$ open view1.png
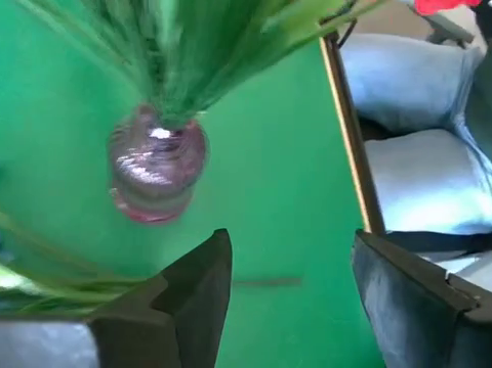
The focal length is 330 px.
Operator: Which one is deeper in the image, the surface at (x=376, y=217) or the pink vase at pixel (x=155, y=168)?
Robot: surface at (x=376, y=217)
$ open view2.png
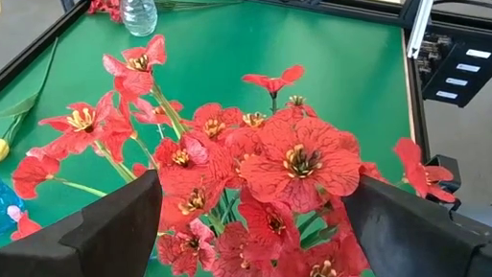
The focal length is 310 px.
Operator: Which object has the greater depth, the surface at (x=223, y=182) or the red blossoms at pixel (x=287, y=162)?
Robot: surface at (x=223, y=182)
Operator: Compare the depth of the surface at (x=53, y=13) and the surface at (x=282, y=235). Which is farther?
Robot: surface at (x=53, y=13)
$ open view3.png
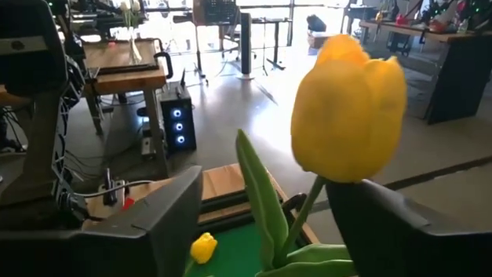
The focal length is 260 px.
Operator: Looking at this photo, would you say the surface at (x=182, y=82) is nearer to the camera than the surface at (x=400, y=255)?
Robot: No.
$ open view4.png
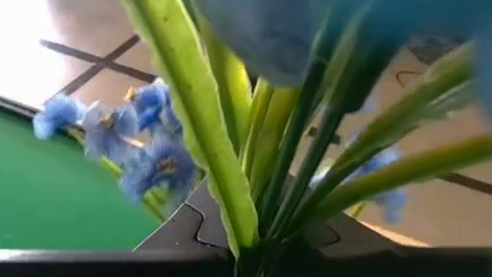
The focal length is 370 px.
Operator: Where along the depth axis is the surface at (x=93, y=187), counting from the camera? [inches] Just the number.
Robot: 19.7
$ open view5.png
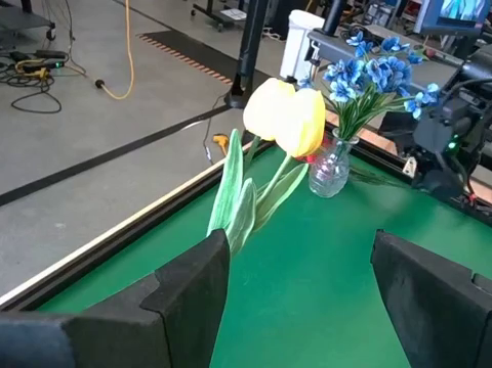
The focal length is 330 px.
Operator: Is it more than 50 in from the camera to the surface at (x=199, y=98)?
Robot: Yes.
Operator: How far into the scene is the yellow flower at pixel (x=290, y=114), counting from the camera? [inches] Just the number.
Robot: 8.9
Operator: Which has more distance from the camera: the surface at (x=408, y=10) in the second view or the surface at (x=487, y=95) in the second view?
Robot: surface at (x=487, y=95) in the second view
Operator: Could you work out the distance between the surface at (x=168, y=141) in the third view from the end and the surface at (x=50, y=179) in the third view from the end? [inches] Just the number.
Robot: 67.3
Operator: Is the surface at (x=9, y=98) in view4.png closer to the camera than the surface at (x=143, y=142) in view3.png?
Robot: Yes.
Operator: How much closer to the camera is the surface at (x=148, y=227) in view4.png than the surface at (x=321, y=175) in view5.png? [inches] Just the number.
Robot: 6.7
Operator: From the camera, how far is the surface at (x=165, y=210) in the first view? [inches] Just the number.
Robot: 9.6
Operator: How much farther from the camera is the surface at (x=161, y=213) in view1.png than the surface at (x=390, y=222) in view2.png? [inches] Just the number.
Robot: 6.4
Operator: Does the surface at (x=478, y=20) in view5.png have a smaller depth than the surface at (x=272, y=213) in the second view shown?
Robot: No.
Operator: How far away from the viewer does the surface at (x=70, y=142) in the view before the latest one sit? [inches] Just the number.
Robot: 21.7
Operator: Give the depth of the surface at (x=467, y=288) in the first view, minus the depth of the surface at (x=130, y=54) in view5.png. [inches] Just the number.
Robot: -123.2
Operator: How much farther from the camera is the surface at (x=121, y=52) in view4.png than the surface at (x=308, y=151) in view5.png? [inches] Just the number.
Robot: 76.3
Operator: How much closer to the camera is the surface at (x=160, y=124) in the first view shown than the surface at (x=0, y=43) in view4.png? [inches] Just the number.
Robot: 76.5
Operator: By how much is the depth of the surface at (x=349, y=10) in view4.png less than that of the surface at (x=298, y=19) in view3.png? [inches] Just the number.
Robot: 164.8
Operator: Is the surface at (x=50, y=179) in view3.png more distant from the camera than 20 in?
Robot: No.
